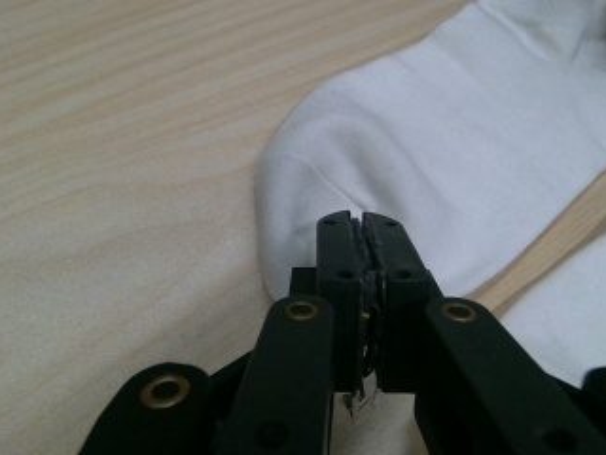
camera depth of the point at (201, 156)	12cm
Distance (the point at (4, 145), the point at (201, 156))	5cm
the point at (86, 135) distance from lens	12cm
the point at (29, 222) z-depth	11cm
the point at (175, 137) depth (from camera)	12cm
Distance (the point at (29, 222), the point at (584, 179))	17cm
